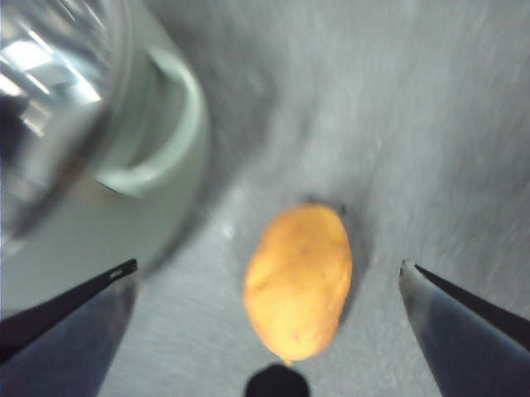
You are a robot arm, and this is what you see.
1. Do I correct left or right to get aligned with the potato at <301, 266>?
Right.
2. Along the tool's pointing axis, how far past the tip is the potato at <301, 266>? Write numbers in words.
Eight centimetres.
